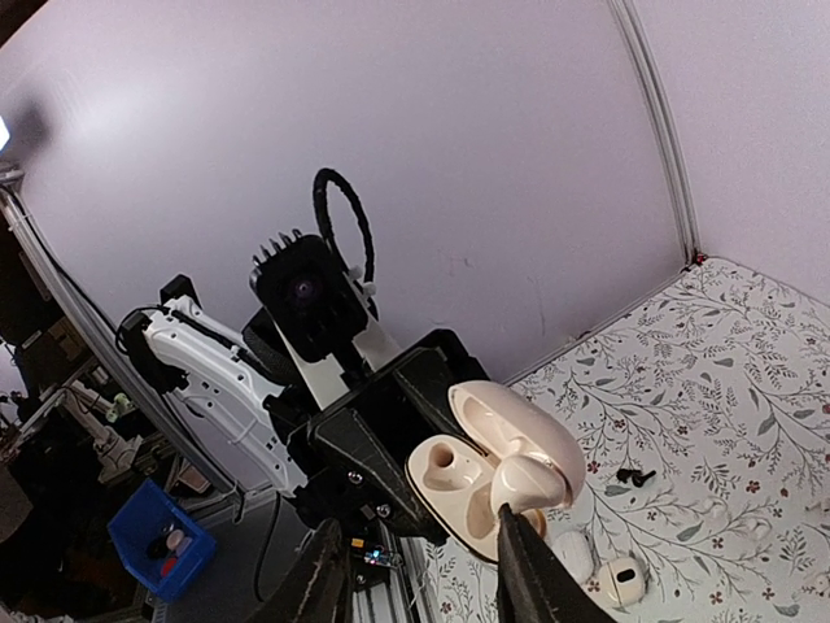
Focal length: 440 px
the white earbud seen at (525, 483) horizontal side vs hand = Right.
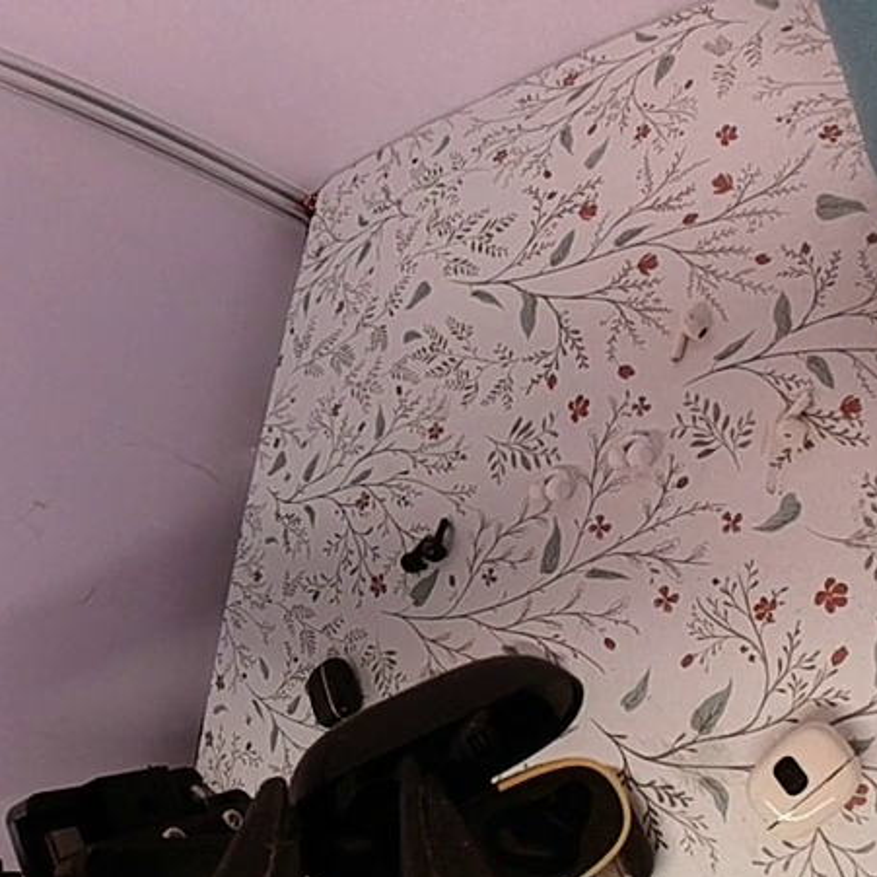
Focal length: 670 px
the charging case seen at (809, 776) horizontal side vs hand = Right.
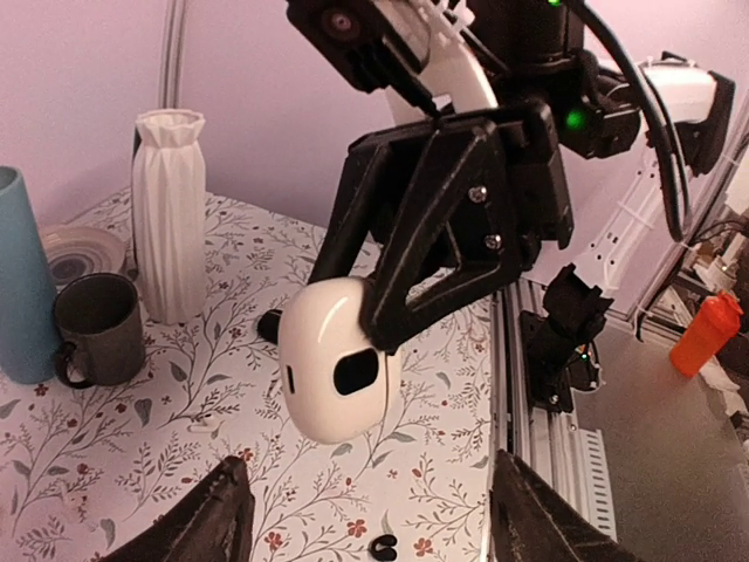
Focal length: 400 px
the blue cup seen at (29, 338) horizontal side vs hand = Left.
